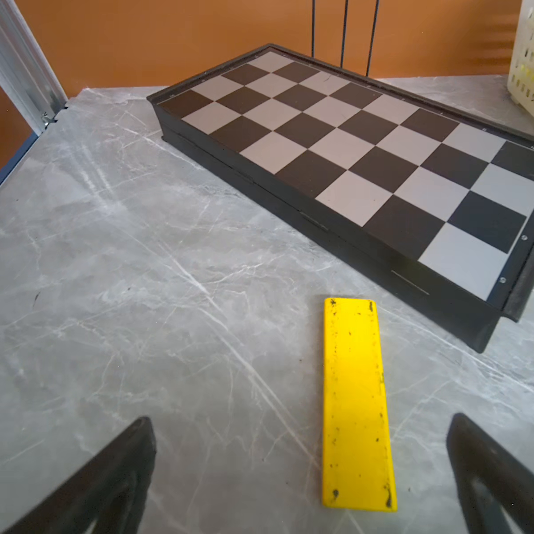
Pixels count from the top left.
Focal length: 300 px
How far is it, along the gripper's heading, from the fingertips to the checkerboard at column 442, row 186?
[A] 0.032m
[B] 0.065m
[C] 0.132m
[C] 0.132m
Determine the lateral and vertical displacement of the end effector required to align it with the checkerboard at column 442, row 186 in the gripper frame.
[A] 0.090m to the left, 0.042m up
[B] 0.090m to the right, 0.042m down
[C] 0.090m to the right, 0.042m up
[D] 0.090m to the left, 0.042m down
[C] 0.090m to the right, 0.042m up
